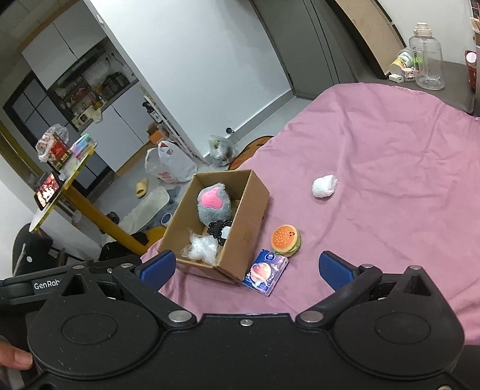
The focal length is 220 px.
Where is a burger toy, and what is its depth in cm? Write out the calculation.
Pixel: (285, 237)
Endpoints: (271, 240), (300, 240)
Span in pixels = 300 - 271 = 29 px
Physical span ≈ 5.0 cm
Depth = focal length · physical span / span in pixels = 220 · 5.0 / 29 = 37.9 cm
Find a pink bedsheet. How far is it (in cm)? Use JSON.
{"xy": [402, 153], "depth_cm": 37.2}
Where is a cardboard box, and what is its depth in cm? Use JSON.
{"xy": [249, 194], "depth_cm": 39.3}
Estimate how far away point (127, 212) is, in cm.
170.3
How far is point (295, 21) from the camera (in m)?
1.045
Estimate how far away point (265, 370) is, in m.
0.038
